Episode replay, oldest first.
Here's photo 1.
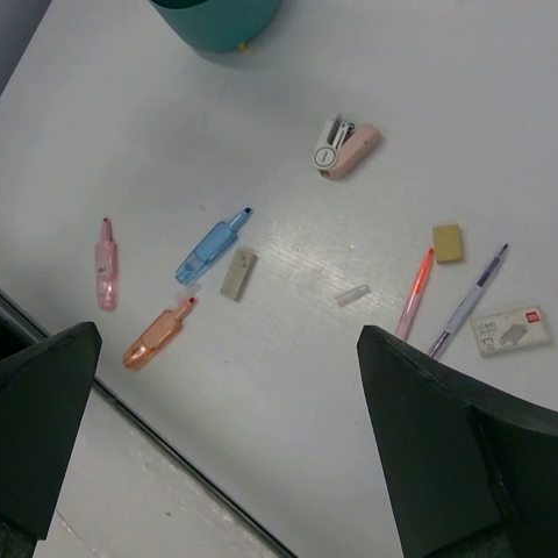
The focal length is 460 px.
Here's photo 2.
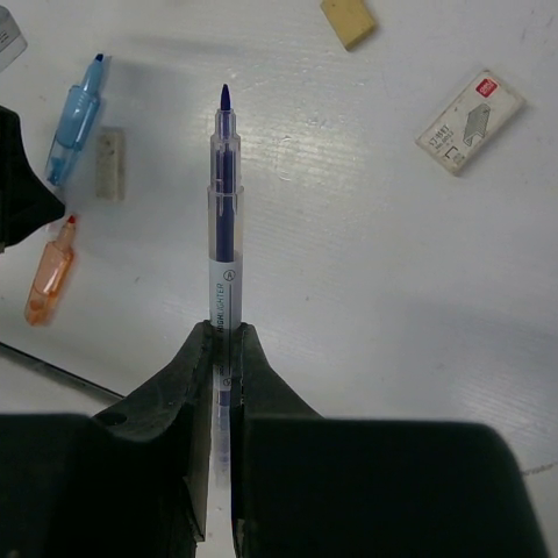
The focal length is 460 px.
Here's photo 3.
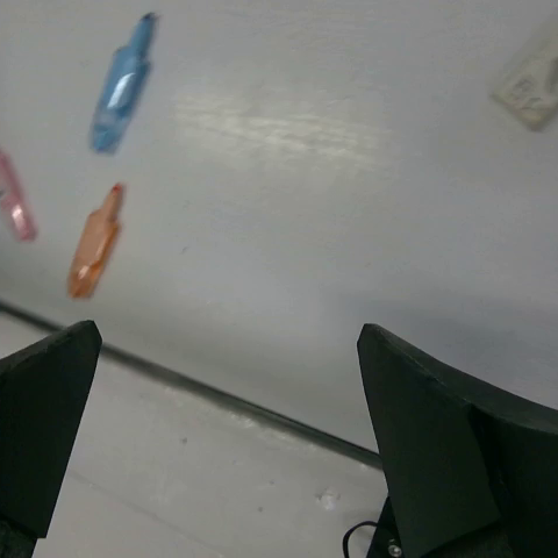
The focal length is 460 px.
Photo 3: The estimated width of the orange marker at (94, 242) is 2.9 cm.
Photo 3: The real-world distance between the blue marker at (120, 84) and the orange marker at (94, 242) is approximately 13.1 cm.
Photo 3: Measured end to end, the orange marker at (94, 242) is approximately 11.3 cm.
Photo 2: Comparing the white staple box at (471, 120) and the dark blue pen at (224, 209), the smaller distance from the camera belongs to the dark blue pen.
